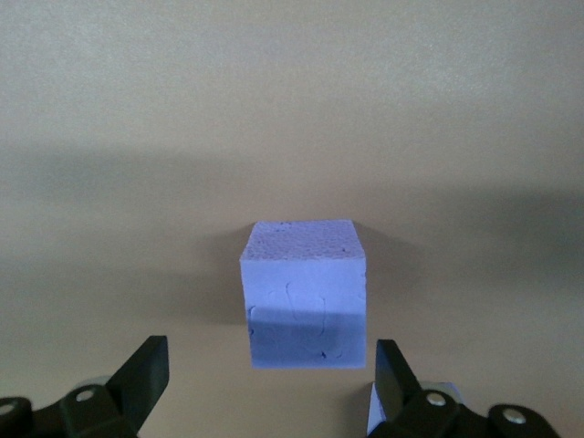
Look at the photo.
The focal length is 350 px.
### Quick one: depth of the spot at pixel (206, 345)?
around 24.3 centimeters

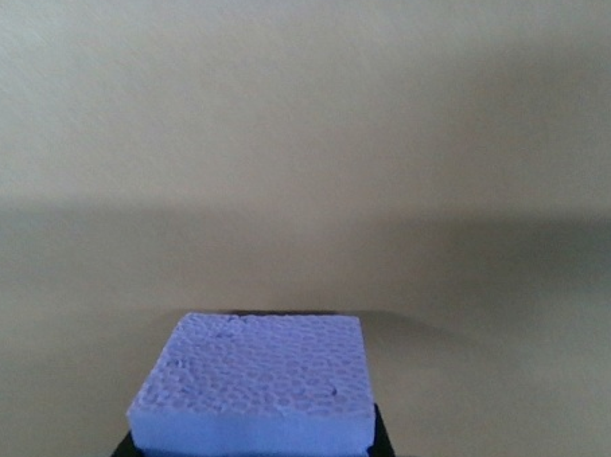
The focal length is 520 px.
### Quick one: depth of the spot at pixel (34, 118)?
around 17.5 centimeters

